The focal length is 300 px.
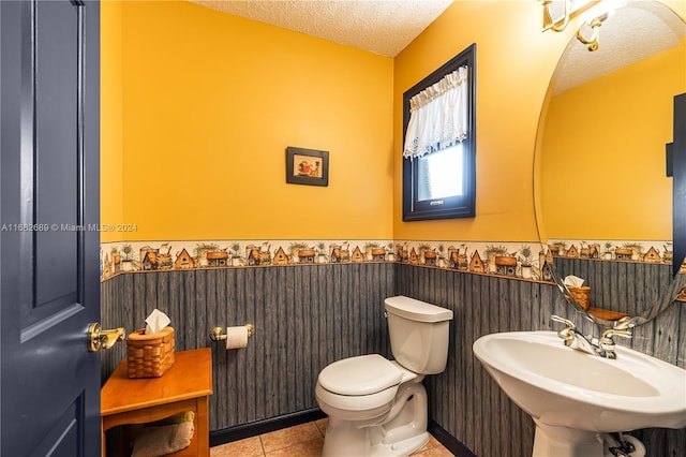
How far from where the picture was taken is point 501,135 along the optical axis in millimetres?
1429

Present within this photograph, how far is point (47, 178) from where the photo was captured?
0.59 metres

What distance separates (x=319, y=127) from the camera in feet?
6.59

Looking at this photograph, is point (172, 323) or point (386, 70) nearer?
point (172, 323)

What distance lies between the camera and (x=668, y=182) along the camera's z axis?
907 millimetres

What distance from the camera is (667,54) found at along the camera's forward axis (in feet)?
3.07

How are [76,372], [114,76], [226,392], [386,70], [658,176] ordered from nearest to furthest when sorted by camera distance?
[76,372], [658,176], [114,76], [226,392], [386,70]

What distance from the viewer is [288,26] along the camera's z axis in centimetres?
190

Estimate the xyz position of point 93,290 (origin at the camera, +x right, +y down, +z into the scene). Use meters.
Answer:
(-0.67, 0.16, 0.80)

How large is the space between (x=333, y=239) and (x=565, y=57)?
1481 mm

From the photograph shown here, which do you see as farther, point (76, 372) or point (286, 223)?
point (286, 223)

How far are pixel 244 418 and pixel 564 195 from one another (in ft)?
6.65

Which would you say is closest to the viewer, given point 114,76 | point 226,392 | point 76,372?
point 76,372

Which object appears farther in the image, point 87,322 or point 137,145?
point 137,145

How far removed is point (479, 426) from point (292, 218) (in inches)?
60.1

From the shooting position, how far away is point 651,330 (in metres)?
0.96

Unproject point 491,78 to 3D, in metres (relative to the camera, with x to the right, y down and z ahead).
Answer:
(0.73, -0.73, 1.47)

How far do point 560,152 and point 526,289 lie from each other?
0.58 metres

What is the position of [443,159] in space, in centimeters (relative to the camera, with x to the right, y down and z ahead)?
(61, -42, 182)

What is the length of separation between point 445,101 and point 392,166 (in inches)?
24.3

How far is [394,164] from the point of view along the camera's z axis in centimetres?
223

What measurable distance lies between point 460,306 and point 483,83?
45.7 inches

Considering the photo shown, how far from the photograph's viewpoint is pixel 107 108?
1.35 m
